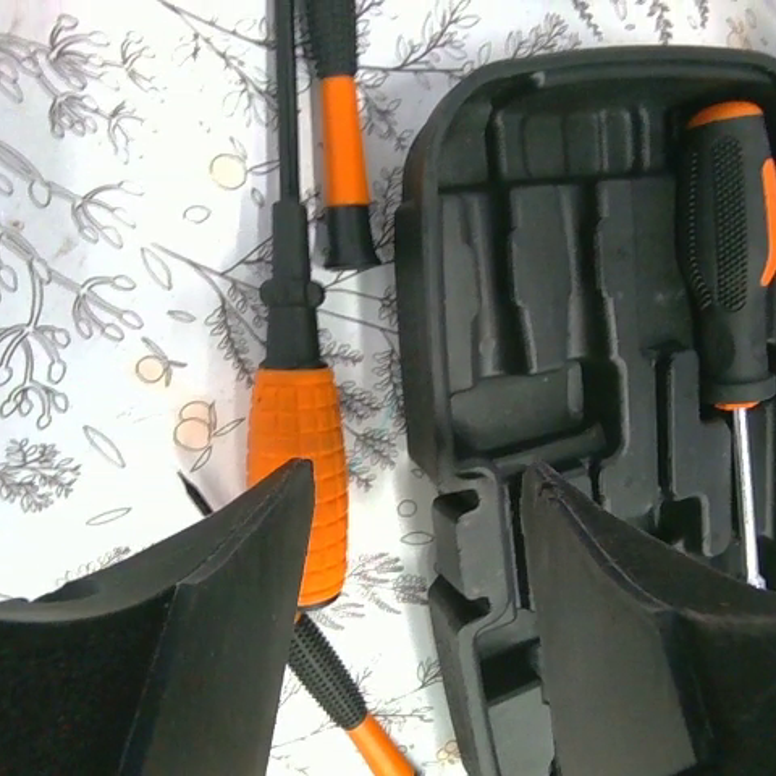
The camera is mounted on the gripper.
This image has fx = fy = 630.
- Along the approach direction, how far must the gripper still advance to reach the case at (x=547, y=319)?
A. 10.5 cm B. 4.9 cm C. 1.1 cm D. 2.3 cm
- B
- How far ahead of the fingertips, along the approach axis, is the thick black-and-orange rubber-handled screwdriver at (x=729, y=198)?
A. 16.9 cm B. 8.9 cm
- B
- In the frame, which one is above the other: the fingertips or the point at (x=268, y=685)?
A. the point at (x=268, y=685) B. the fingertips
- B
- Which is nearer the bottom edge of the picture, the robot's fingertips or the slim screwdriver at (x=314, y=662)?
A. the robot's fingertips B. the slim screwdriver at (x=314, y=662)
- B
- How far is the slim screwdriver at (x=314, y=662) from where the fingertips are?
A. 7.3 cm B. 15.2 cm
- A
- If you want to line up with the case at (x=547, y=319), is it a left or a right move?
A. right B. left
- A
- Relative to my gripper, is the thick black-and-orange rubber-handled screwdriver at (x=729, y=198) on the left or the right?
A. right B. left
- A
